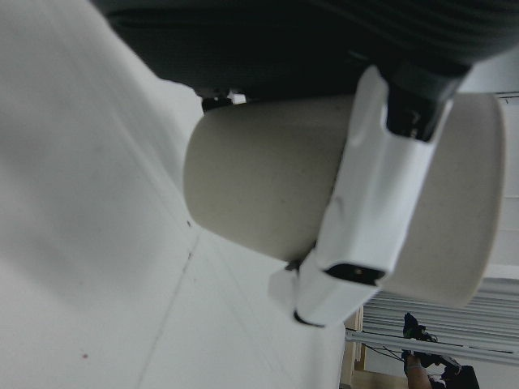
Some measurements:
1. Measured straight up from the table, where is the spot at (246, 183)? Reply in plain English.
It's 13.3 centimeters up.
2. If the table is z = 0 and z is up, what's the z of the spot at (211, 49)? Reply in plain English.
It's 13.6 centimeters up.
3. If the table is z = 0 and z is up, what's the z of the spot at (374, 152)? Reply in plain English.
It's 17.1 centimeters up.
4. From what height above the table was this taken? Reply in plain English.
It's 17.6 centimeters up.
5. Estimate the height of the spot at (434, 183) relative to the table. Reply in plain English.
It's 18.4 centimeters up.
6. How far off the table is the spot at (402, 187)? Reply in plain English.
It's 17.6 centimeters up.
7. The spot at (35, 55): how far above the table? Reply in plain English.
It's 0.0 centimeters up.
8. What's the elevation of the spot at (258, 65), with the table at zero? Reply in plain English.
Its height is 14.4 centimeters.
